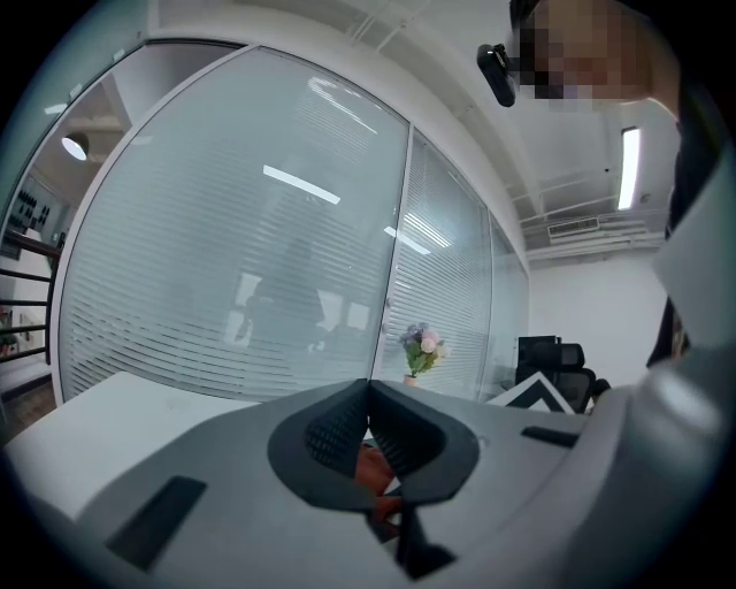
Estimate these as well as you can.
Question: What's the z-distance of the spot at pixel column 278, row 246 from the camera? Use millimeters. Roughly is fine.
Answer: 467 mm.

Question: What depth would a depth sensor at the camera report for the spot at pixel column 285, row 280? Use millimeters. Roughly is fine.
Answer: 476 mm.

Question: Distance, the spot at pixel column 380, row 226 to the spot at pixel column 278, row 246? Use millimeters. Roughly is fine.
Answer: 395 mm.

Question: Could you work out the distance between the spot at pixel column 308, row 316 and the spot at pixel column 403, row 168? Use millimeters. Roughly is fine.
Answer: 856 mm.

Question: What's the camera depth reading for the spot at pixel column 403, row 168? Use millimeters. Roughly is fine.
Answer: 780 mm.

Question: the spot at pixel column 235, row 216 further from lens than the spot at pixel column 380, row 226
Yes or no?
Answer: No.

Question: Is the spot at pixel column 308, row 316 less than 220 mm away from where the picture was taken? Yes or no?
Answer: No.

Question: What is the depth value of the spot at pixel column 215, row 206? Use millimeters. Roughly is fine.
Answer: 363 mm.

